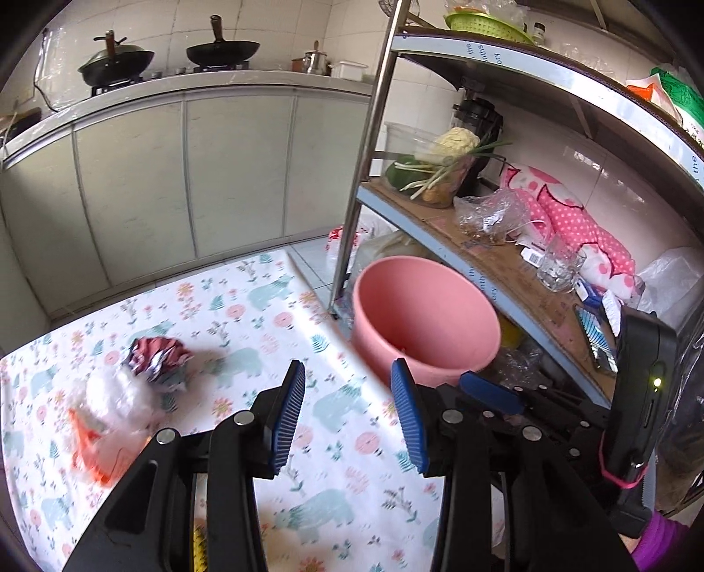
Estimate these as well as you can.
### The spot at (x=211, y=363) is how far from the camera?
26 centimeters

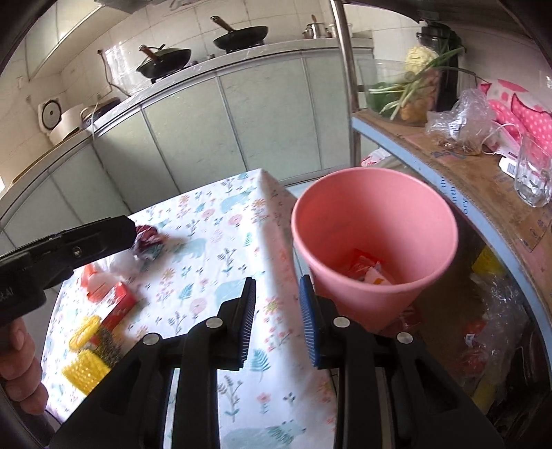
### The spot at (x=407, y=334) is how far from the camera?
7 centimeters

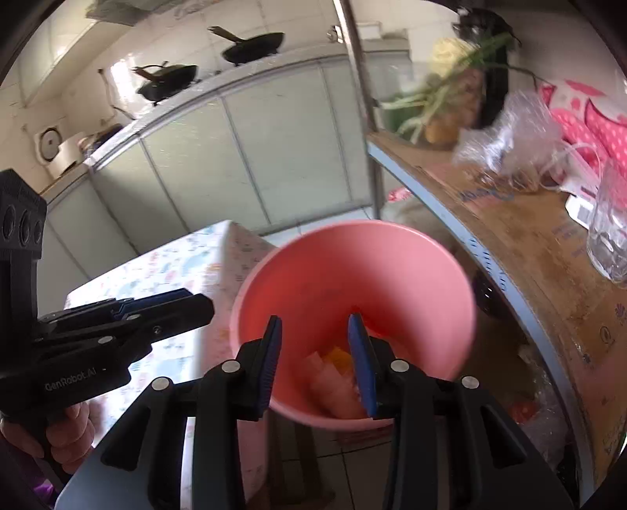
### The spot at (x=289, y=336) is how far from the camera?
31 centimeters

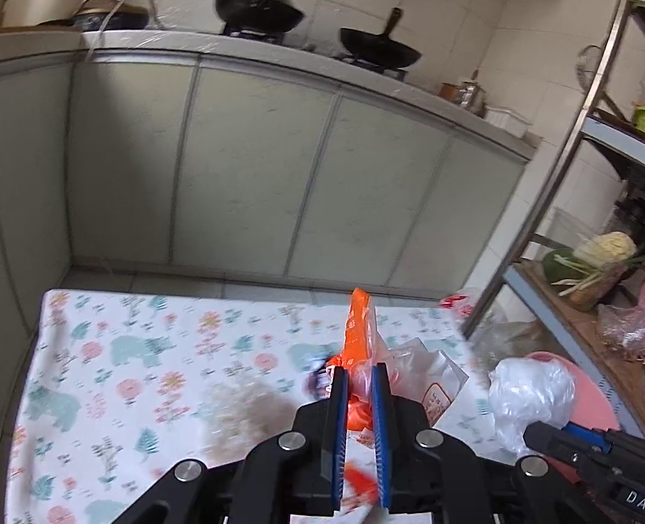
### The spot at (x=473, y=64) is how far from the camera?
137 centimeters

